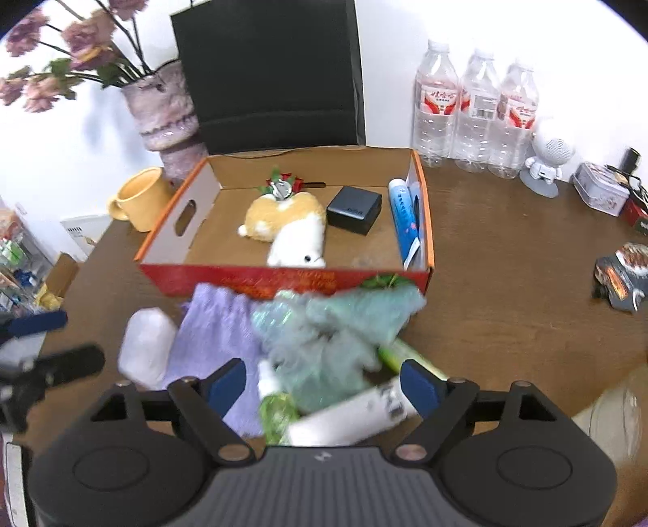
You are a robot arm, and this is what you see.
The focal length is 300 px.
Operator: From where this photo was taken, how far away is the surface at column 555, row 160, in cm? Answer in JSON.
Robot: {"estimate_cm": 35.6}
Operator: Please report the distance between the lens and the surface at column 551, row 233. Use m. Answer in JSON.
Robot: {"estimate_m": 0.357}
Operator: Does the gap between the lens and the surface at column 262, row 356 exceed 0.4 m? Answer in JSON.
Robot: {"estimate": false}
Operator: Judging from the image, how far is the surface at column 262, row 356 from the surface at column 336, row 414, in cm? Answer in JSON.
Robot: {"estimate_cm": 10.2}
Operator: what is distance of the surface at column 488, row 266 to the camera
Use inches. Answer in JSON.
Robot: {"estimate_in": 13.2}
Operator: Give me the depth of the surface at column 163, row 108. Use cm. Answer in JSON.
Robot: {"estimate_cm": 37.7}
